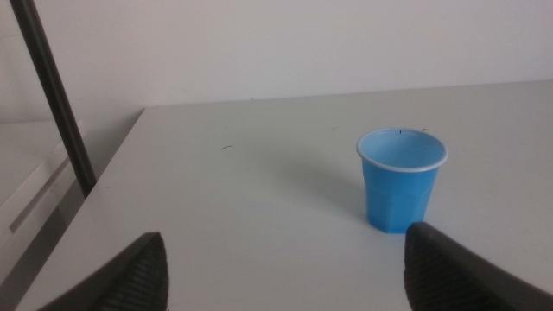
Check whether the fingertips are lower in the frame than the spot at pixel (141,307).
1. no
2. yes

1

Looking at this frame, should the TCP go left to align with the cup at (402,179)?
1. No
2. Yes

1

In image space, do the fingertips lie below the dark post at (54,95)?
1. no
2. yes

2

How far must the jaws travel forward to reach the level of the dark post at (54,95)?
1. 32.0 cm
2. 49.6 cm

1

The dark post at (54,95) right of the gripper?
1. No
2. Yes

1

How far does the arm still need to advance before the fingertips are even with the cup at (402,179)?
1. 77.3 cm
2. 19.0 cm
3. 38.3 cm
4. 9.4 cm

2

